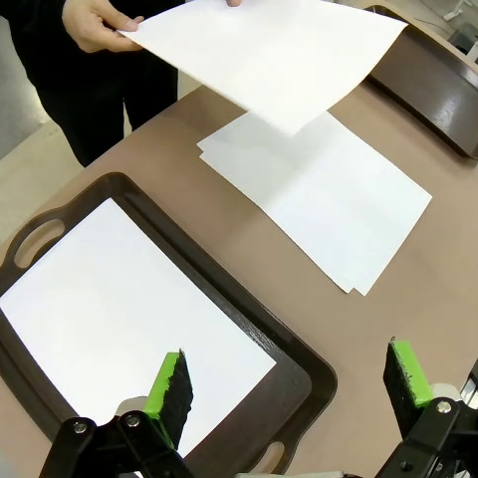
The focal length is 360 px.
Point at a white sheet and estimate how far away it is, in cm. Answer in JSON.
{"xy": [339, 198], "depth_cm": 50.3}
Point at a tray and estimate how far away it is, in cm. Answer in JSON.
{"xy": [283, 405], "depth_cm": 39.2}
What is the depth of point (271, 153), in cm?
50.8
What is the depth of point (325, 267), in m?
0.463
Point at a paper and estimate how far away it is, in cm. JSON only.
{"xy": [100, 311], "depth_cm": 39.1}
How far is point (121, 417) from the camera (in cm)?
9.2
